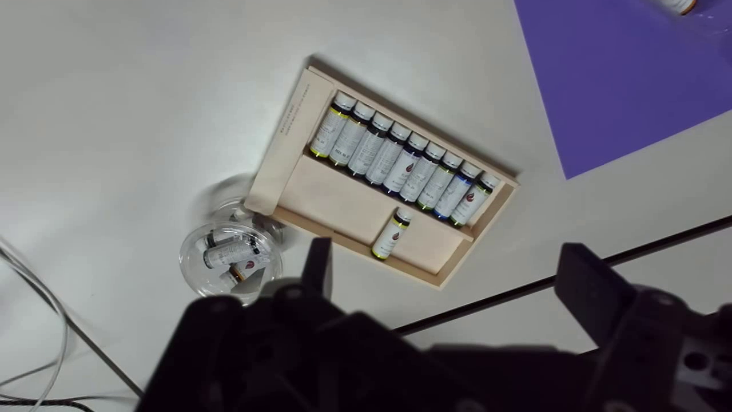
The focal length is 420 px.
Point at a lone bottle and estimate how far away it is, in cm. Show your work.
Pixel: (390, 237)
Edge pixels: (375, 258), (406, 211)
Apparent span = √((406 - 375)² + (258 - 211)²) = 56 px
Real span ≈ 7.6 cm
Depth = focal length · real span / apparent span = 420 · 7.6 / 56 = 57.0 cm
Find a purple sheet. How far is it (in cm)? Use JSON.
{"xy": [617, 86], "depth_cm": 47.8}
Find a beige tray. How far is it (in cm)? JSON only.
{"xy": [286, 143], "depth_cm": 47.0}
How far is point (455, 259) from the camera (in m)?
0.56
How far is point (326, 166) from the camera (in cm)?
48.7
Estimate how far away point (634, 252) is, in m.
0.59
